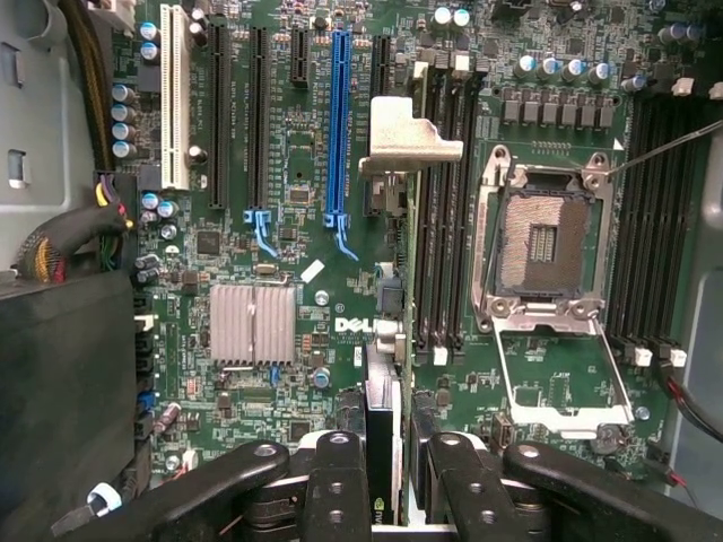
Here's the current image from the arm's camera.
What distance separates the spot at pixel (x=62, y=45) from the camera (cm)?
Around 19.6 centimetres
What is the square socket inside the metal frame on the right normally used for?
It holds a computer's processor and connects it to the motherboard.
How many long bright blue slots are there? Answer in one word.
One
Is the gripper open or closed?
Closed around a card
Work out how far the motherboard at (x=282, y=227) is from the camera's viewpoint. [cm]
Around 23.9 centimetres
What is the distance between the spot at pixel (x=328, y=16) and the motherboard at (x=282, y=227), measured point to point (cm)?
Around 11.0 centimetres
